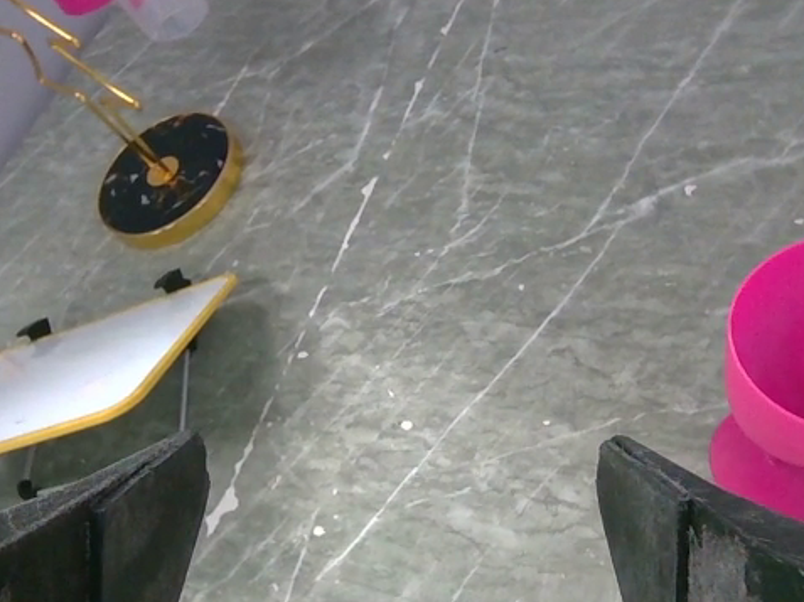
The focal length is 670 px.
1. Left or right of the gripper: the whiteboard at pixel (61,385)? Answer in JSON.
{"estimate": "left"}
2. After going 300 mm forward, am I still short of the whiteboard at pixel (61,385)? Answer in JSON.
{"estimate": false}
